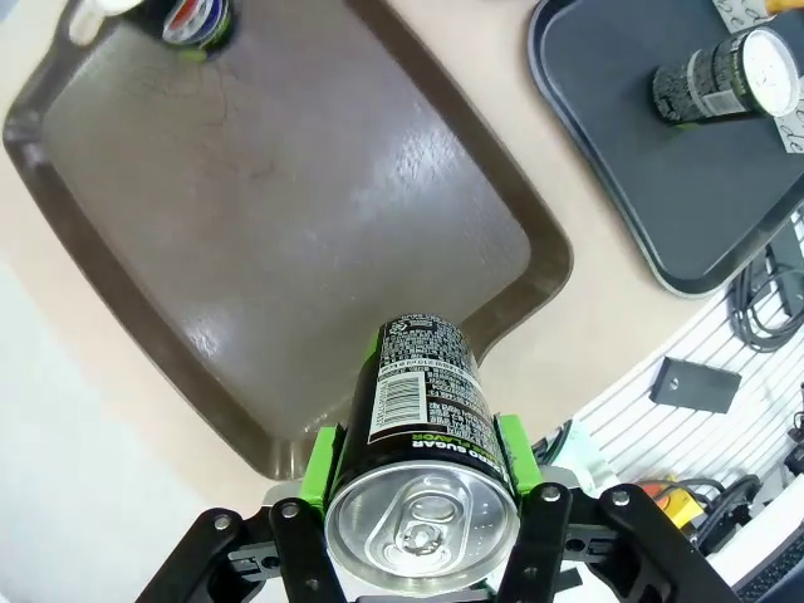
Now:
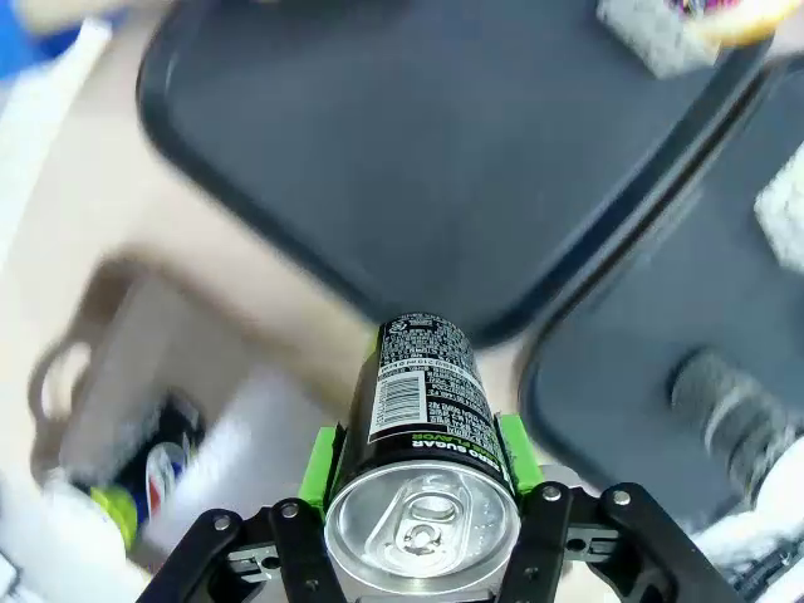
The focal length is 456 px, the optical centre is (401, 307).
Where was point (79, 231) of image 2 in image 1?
out of view
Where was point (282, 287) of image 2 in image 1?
out of view
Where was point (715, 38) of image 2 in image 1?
out of view
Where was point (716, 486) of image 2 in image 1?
[704, 240]
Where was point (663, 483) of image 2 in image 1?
[654, 203]
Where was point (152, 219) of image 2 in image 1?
out of view
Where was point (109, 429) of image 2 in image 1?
[125, 56]
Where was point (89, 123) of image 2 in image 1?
out of view
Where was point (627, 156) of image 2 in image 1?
out of view
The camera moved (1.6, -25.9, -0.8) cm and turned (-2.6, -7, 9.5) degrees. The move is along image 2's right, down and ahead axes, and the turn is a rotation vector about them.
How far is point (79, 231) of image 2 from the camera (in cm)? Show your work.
Same point in image 1: out of view, so can't triangulate
Depth ≈ 24.0 cm
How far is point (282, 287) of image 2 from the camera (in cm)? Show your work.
Same point in image 1: out of view, so can't triangulate
Depth ≈ 24.6 cm
